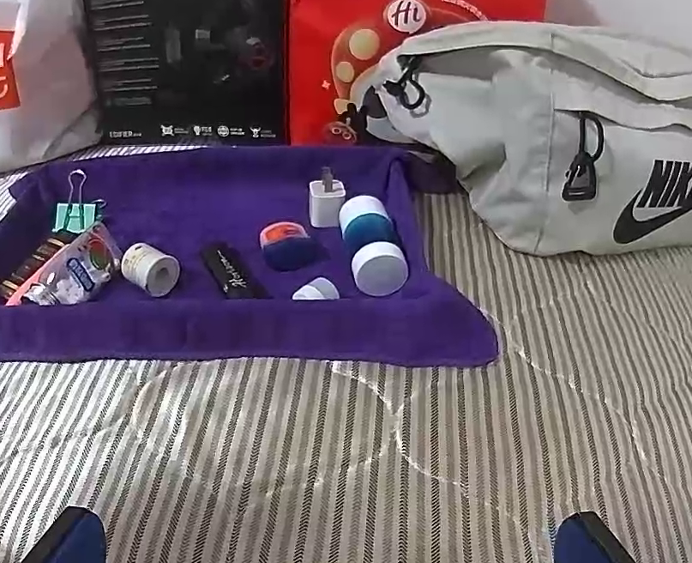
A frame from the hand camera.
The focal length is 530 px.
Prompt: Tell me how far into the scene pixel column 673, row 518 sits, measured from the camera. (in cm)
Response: 23.3 centimetres

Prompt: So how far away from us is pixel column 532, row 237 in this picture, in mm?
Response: 396 millimetres

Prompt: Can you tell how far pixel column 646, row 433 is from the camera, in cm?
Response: 27.8 centimetres

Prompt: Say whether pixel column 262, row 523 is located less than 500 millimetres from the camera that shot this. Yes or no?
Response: Yes

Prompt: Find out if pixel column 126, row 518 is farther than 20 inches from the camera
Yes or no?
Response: No

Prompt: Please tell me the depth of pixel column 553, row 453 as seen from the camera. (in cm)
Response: 26.7 centimetres

